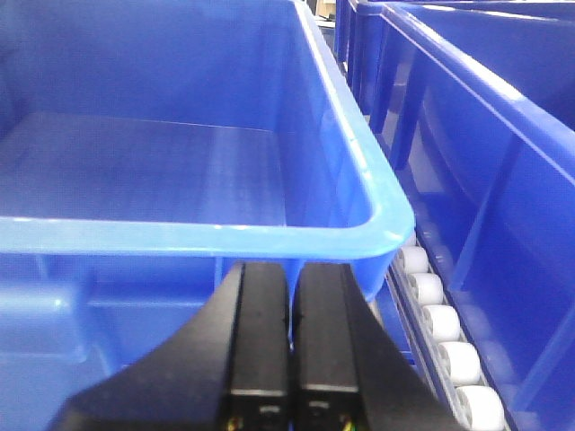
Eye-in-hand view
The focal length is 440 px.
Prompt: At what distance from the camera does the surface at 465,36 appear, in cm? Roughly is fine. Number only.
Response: 54

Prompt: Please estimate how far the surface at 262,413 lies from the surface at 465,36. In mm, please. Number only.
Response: 570

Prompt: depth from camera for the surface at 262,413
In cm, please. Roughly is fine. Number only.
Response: 7

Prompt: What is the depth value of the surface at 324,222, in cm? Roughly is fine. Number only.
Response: 25

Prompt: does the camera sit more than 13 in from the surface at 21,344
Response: No.

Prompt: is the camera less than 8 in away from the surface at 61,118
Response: No.

